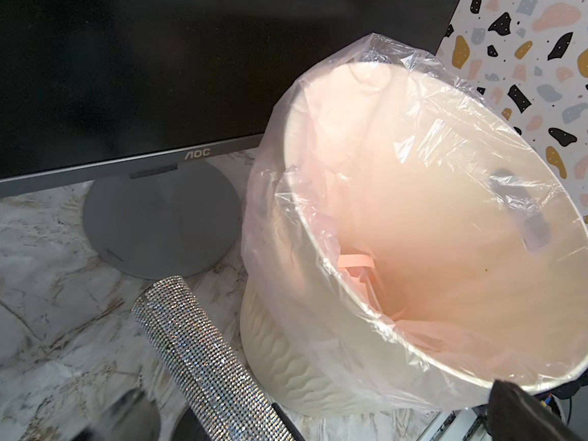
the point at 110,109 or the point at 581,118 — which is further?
the point at 581,118

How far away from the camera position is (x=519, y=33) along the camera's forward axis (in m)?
0.624

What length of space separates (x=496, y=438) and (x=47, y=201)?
1.726ft

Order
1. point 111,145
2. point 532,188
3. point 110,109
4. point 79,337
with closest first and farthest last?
point 110,109 < point 111,145 < point 532,188 < point 79,337

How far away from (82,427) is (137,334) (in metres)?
0.090

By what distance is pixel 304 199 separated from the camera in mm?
191

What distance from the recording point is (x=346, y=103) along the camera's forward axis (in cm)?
30.0

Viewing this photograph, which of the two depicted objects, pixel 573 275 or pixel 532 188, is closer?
pixel 573 275

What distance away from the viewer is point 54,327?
1.300ft

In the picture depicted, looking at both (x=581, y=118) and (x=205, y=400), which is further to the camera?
(x=581, y=118)

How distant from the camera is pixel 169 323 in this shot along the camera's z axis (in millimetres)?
231

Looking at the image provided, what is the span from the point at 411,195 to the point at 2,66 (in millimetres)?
325

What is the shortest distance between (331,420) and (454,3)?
47.6 cm

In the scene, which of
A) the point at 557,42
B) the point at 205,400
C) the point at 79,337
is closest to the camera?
the point at 205,400

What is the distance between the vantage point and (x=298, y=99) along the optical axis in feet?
0.728

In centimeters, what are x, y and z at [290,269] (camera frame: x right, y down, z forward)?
(-0.1, 2.5, 19.1)

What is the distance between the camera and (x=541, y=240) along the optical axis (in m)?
0.291

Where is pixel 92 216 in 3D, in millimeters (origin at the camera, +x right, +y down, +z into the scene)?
(-251, -5, 458)

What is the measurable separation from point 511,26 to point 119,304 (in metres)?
0.805

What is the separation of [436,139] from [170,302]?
0.862 feet

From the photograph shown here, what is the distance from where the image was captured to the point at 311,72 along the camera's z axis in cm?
23.6

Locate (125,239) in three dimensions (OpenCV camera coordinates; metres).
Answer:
(-0.209, 0.022, 0.453)

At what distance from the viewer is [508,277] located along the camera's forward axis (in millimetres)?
315
